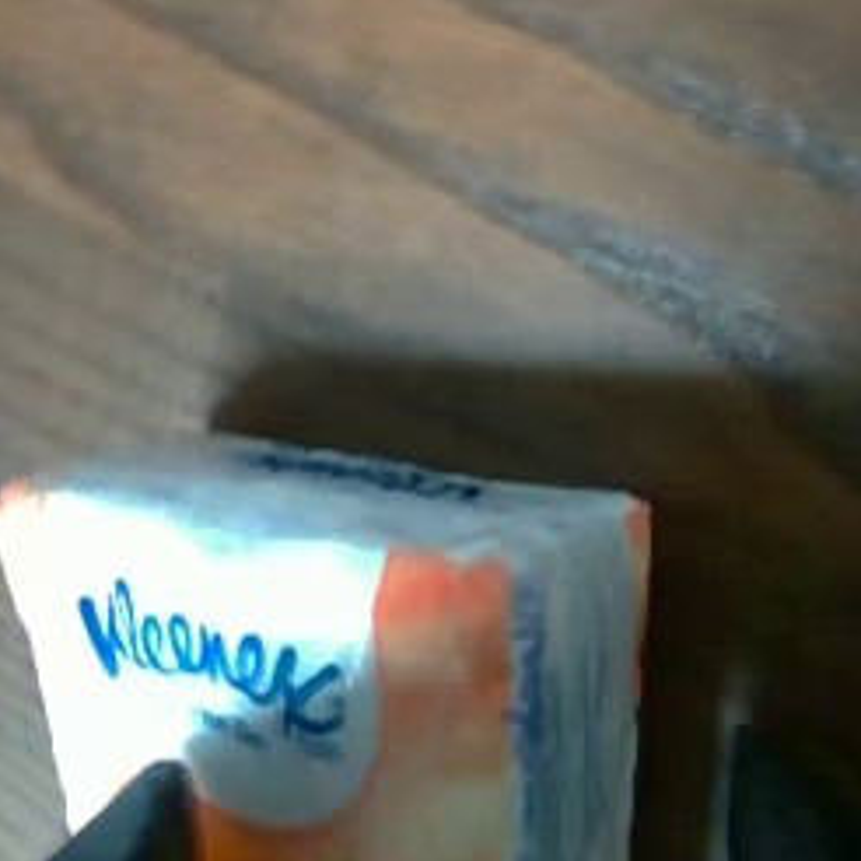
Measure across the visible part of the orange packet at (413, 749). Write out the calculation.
True span ≈ 5.0 cm
Opposite edges: (54, 749), (635, 749)
Span in pixels = 635 - 54 = 581 px
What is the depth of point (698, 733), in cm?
9.8
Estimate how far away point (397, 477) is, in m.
0.102
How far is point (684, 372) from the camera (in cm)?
9.2
